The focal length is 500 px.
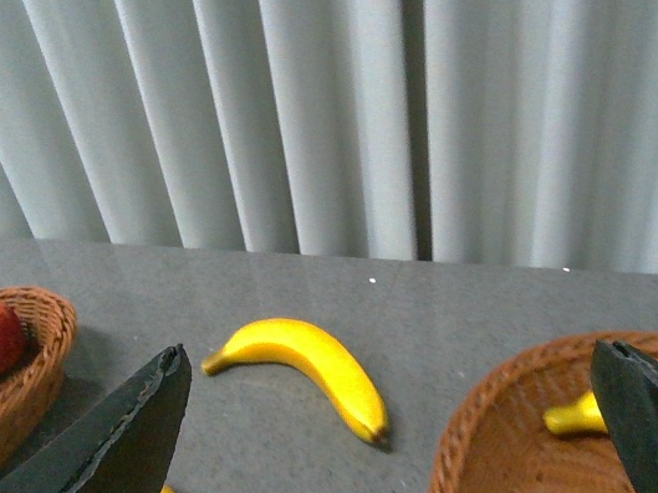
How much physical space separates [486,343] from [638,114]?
0.960ft

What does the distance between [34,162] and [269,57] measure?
15.80 inches

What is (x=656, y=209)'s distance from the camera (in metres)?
0.526

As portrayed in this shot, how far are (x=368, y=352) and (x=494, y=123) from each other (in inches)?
11.43

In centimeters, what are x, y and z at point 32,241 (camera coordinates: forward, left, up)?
(76.0, 45.5, 0.8)

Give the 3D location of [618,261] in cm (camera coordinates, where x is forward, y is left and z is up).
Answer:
(55.7, -33.0, -1.7)

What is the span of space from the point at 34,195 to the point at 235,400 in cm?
52.9

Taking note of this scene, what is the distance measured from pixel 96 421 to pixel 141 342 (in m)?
0.453

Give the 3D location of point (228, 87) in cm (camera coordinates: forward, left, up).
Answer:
(58.3, 11.9, 18.8)

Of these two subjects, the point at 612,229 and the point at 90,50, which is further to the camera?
the point at 90,50

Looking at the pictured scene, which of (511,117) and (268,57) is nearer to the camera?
(511,117)

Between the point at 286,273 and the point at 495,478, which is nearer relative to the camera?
the point at 495,478

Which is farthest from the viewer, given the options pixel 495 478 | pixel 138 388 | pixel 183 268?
pixel 183 268

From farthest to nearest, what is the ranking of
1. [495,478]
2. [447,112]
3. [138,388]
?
[447,112], [495,478], [138,388]

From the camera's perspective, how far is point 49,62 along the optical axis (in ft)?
2.013

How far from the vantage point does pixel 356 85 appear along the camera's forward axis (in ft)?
1.874

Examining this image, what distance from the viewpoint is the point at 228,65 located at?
0.570m

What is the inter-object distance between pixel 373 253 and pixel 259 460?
0.345m

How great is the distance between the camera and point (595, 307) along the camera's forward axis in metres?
0.450

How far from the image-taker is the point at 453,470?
26.0 centimetres

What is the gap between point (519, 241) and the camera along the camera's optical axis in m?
0.587

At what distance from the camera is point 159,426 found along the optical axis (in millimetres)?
86

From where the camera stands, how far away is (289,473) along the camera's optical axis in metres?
0.341
